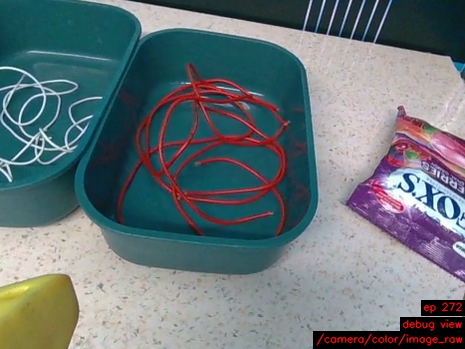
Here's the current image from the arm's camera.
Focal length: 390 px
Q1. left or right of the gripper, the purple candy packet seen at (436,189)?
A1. right

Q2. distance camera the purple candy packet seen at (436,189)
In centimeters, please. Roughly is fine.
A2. 34 cm

